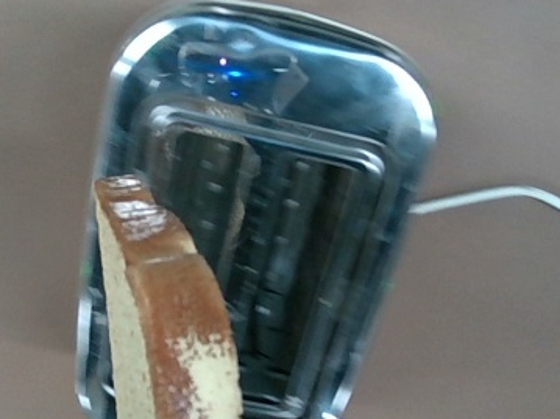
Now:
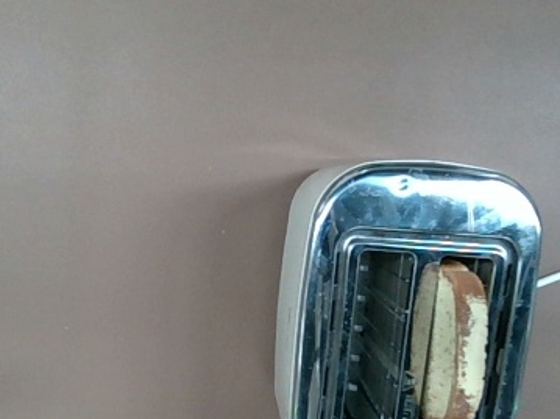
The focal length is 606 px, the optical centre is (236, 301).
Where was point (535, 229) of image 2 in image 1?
[424, 137]
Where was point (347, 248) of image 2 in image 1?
[156, 123]
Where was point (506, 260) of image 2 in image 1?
[374, 174]
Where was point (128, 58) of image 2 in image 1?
out of view
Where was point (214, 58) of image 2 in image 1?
out of view
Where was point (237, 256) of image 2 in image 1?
[93, 106]
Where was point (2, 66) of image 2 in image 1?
out of view
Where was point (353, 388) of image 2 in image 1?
hidden
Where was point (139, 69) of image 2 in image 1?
out of view
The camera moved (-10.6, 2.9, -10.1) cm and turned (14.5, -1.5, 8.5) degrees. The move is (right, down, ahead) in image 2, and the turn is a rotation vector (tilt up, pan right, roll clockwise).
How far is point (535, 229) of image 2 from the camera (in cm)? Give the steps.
In image 1: (424, 137)
Lens distortion: small
Corrected for the turn = (424, 137) rotated by (-14.5, 1.5, -8.5) degrees = (419, 267)
Shift in x = 419 - 535 = -116 px
Pixels from centre = 419 - 236 = 183 px
Depth = (focal length * move right - pixels from centre * move ahead) / shift = (606 * (-10.6) - 183 * (-10.1)) / (-116) = (-6423.6 - (-1848.3)) / (-116) = -4575.3 / (-116) = 39.4 cm
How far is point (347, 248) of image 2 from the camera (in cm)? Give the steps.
In image 1: (156, 123)
Lens distortion: small
Corrected for the turn = (156, 123) rotated by (-14.5, 1.5, -8.5) degrees = (162, 293)
Shift in x = 162 - 347 = -185 px
Pixels from centre = 162 - 236 = -74 px
Depth = (focal length * move right - pixels from centre * move ahead) / shift = (606 * (-10.6) - (-74) * (-10.1)) / (-185) = (-6423.6 - 747.4) / (-185) = -7171 / (-185) = 38.8 cm
